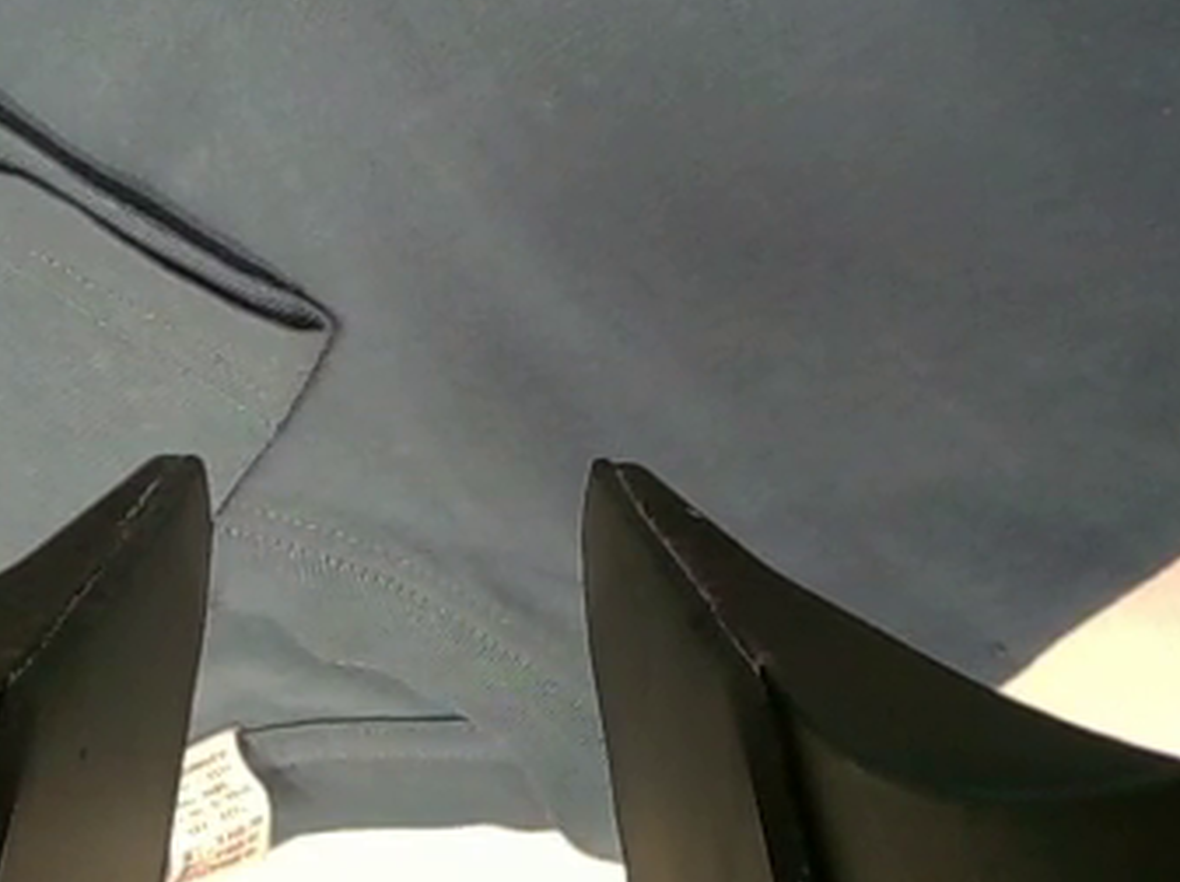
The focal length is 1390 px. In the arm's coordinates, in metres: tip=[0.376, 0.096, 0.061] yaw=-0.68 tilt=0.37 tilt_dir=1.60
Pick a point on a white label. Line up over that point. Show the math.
White label: pixel (218, 806)
Spot straight below the gripper: (491, 239)
Error right in the image ≈ -0.051 m
Error up in the image ≈ -0.137 m
Image right, in the arm's axes = (cos(yaw), sin(yaw)) = (cos(-0.68), sin(-0.68)) = (0.778, -0.629)
Image up, in the arm's axes = (-sin(yaw), cos(yaw)) = (0.629, 0.778)
Move = error right × image right + error up × image up = -0.051 × (0.778, -0.629) + (-0.137) × (0.629, 0.778) = (-0.126, -0.075) m
Goal = tip + move = (0.376, 0.096) + (-0.126, -0.075) = (0.250, 0.021) m
Distance to move = √((-0.126)² + (-0.075)²) = 0.147 m
Lined up already (within 0.02 m)? 0.147 ≥ 0.02, so no
